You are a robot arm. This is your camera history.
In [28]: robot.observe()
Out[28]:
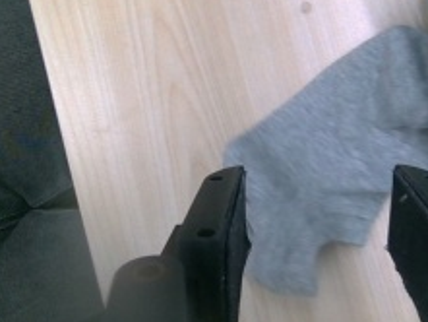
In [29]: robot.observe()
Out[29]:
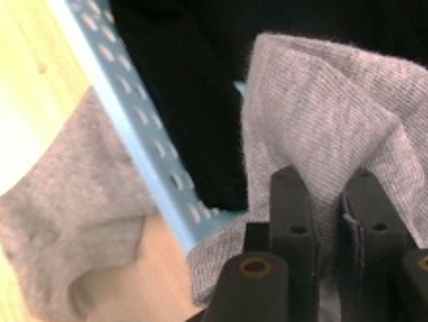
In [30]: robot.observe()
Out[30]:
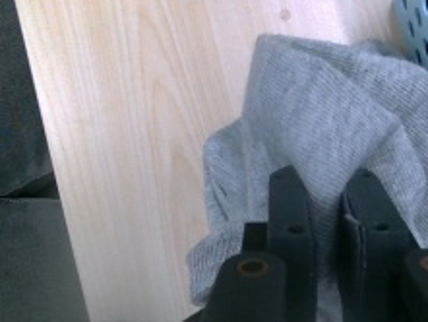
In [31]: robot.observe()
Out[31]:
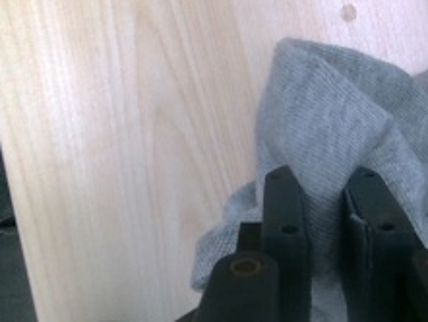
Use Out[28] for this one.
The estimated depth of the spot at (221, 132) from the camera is 0.23 meters.
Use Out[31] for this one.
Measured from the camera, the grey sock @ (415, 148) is 0.11 meters away.
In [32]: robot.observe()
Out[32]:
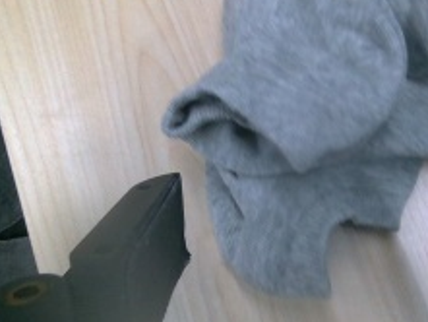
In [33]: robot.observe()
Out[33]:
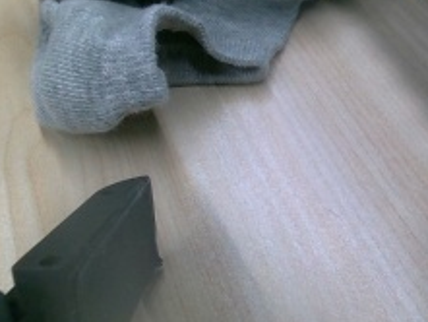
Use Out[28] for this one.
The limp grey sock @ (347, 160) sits 0.20 meters from the camera.
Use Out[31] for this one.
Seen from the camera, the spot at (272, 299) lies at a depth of 0.06 meters.
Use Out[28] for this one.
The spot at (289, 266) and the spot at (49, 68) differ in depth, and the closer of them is the spot at (289, 266).
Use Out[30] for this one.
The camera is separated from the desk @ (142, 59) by 0.25 meters.
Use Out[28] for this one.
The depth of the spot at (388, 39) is 0.18 meters.
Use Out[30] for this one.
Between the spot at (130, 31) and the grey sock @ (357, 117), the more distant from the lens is the spot at (130, 31).
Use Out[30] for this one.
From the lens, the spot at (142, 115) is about 0.25 meters away.
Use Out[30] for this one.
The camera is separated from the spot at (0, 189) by 0.41 meters.
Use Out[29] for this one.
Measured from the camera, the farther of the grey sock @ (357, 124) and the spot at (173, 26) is the spot at (173, 26).
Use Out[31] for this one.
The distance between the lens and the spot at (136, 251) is 0.17 meters.
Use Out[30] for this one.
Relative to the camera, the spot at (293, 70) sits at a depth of 0.11 meters.
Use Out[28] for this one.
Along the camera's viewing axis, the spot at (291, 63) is 0.22 meters out.
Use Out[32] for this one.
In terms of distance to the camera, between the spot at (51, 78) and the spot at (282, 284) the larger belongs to the spot at (51, 78).
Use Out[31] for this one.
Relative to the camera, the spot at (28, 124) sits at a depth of 0.19 meters.
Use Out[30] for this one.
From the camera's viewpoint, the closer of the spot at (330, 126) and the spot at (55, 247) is the spot at (330, 126).
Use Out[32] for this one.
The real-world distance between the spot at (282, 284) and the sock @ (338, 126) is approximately 0.05 meters.
